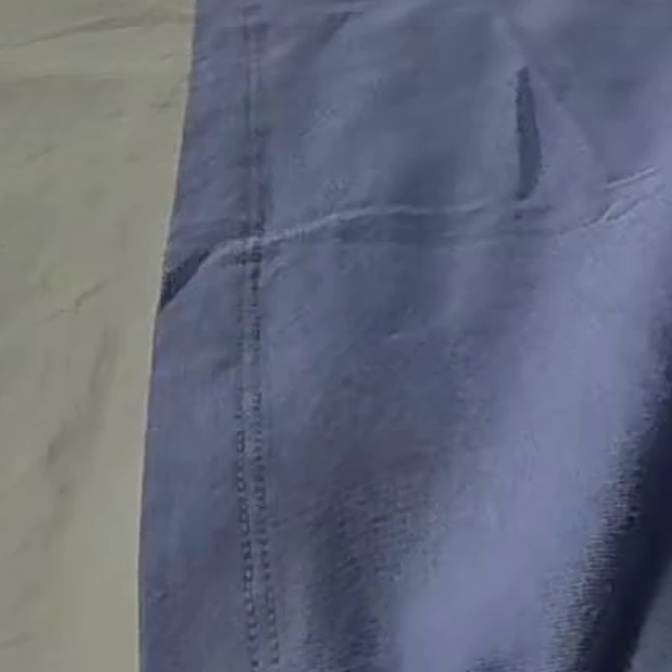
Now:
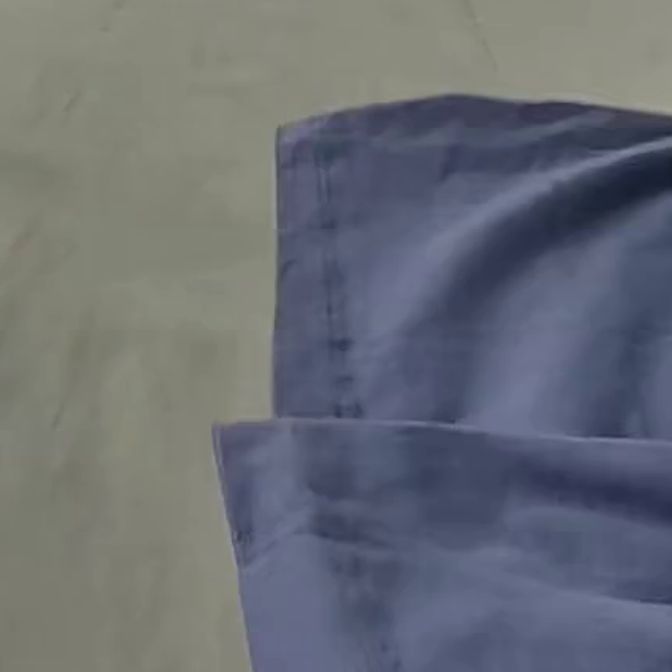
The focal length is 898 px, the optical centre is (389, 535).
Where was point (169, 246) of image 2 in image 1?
[70, 21]
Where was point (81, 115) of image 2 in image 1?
out of view
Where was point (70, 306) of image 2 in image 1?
out of view
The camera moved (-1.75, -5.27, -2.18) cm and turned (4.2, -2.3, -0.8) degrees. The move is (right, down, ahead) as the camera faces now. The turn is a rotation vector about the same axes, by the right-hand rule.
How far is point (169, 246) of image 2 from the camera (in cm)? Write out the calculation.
Same point in image 1: (70, 21)
Lens distortion: too large to triangulate
Depth ≈ 29.0 cm
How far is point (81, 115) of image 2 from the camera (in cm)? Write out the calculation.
Same point in image 1: out of view, so can't triangulate
Depth ≈ 36.6 cm
